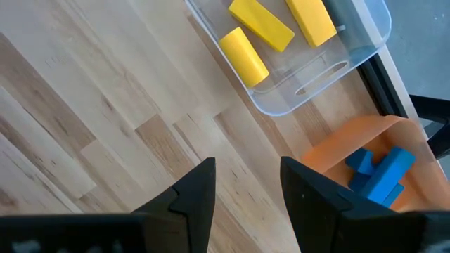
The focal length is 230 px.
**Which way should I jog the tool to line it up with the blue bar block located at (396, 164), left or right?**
right

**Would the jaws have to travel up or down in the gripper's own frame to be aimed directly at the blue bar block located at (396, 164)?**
down

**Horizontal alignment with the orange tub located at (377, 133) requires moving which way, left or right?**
right

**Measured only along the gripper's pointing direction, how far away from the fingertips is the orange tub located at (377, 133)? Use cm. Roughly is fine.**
13

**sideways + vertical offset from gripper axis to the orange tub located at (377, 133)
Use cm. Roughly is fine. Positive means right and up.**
15, -3

